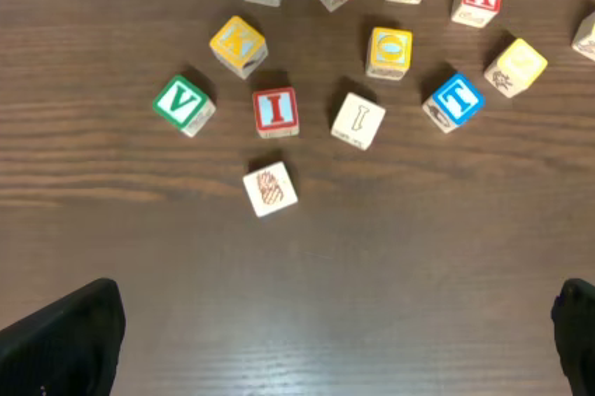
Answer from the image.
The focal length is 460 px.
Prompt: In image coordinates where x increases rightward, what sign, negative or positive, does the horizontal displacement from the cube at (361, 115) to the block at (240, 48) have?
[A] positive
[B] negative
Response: [B]

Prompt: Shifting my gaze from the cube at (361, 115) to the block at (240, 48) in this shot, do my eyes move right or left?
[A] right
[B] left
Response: [B]

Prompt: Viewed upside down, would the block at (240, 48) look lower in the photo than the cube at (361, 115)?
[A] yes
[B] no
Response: [A]

